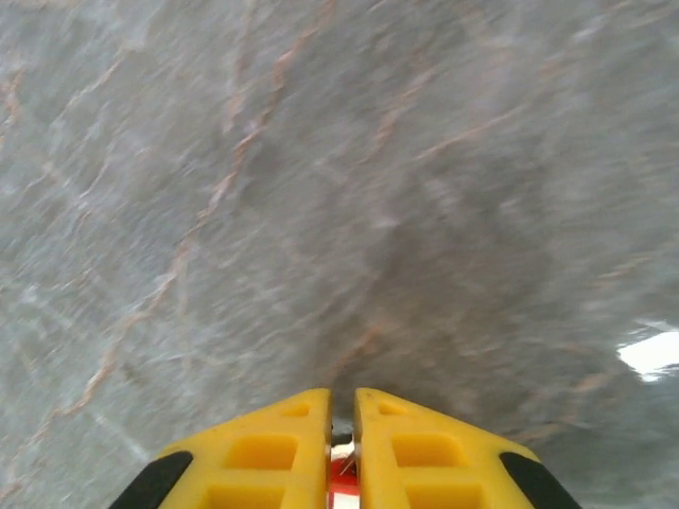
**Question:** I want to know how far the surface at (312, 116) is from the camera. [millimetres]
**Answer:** 90 mm.

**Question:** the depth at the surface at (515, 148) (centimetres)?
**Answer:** It's 8.0 cm away.

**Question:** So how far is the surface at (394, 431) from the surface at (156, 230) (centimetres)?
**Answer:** Around 7.5 cm.

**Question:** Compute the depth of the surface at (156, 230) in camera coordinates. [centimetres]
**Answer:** About 10.5 cm.

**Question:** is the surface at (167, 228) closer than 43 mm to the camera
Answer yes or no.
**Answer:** No

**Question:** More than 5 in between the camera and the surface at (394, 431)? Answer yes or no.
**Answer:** No

